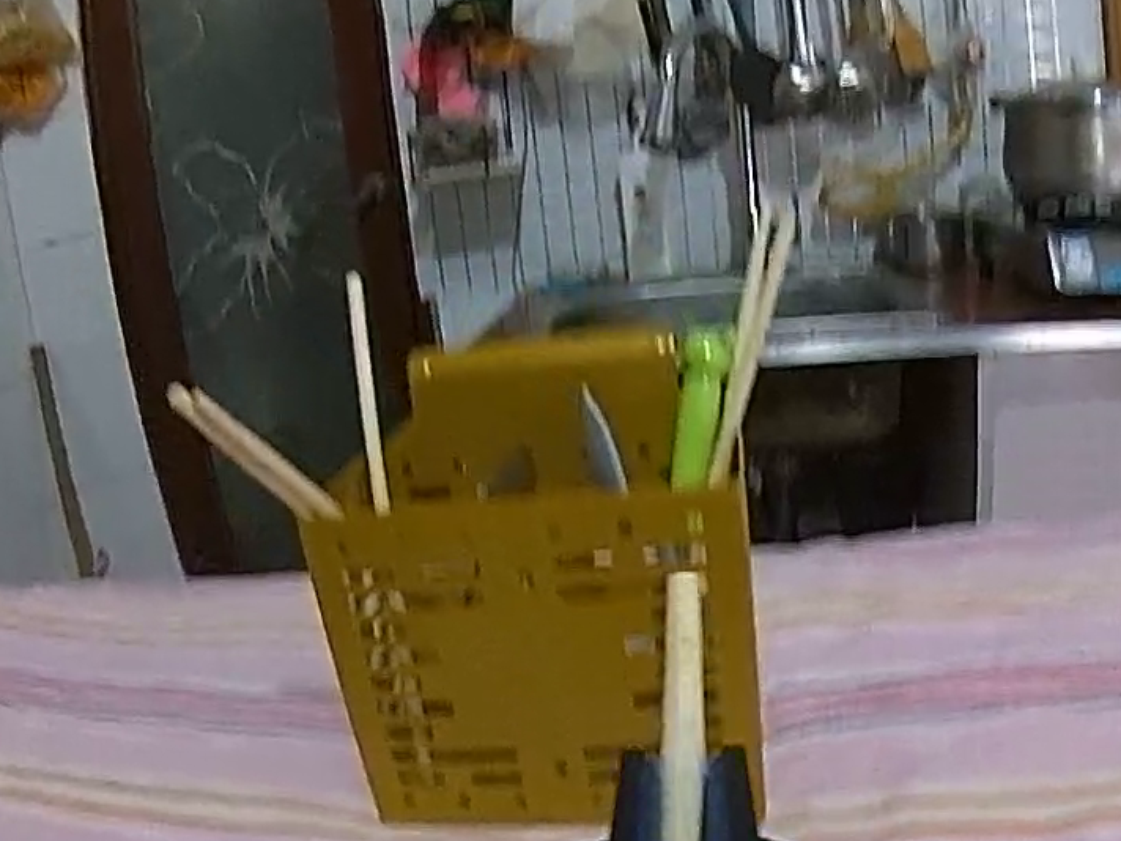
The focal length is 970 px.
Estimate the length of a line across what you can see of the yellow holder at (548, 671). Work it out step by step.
True size ~ 18.3 cm
Edges: (502, 339), (544, 822)
Size in the image = sqrt((544 - 502)**2 + (822 - 339)**2) = 485 px
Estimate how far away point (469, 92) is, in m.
1.449
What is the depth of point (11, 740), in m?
0.405
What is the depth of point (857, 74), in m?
1.370
